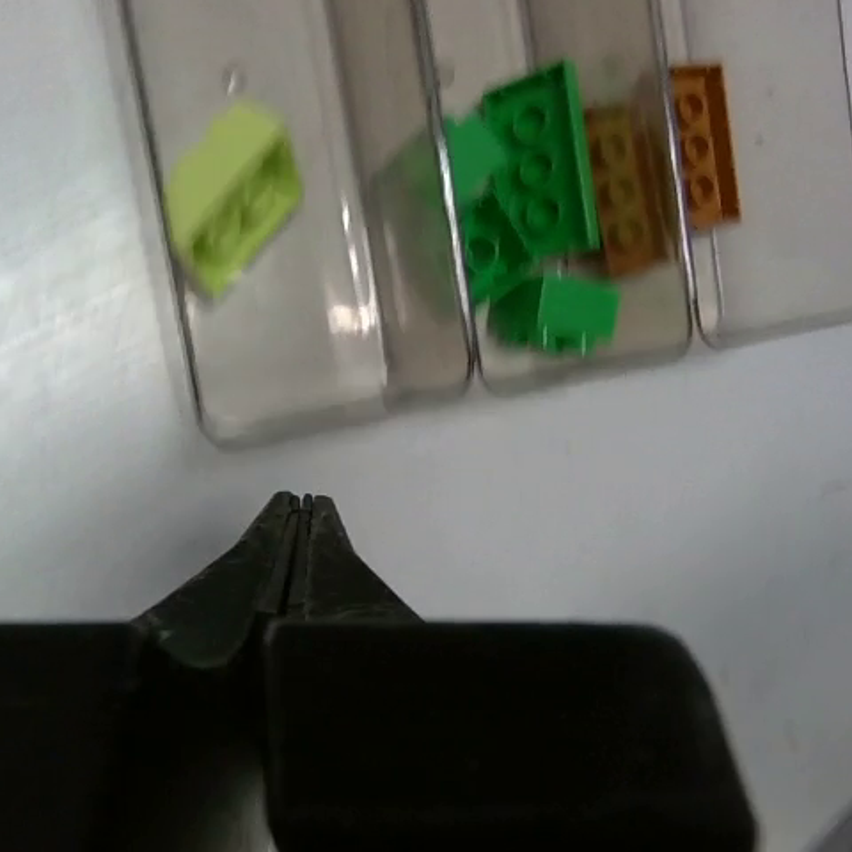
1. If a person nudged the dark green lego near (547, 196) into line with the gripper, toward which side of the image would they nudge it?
left
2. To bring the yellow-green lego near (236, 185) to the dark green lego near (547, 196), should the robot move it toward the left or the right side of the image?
right
